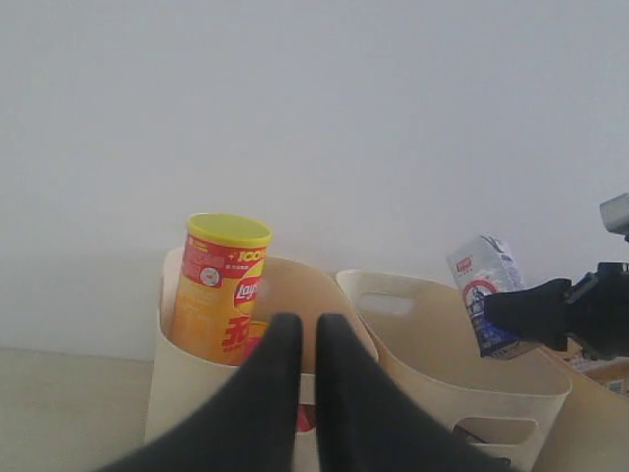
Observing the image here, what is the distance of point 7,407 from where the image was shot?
0.53m

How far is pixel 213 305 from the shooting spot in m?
0.45

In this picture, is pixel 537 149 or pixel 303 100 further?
pixel 537 149

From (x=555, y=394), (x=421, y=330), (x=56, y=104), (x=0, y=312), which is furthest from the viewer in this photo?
(x=421, y=330)

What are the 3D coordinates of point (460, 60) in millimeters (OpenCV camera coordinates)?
(154, -185, 582)

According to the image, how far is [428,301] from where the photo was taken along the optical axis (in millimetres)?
676

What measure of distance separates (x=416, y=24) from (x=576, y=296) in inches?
12.70

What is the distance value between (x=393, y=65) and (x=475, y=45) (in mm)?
90

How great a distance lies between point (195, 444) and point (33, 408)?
552 millimetres

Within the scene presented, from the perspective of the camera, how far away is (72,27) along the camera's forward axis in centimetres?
50.8

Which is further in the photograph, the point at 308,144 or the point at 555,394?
the point at 308,144

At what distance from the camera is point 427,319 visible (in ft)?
2.22

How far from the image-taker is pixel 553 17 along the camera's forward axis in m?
0.58

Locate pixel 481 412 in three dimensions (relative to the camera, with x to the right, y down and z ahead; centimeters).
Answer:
(13.2, 14.0, 44.4)

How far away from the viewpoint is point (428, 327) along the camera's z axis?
2.220 ft

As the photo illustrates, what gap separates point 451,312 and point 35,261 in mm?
463

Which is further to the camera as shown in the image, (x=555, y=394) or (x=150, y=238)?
(x=150, y=238)

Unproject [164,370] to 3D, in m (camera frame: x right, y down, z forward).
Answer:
(-0.108, 0.097, 0.405)

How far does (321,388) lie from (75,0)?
20.34 inches

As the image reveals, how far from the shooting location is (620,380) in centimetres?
59.4

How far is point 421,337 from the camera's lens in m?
0.68

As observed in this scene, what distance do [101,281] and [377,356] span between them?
0.33 metres

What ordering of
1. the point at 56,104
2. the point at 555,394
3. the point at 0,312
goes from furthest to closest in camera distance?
the point at 0,312 → the point at 56,104 → the point at 555,394
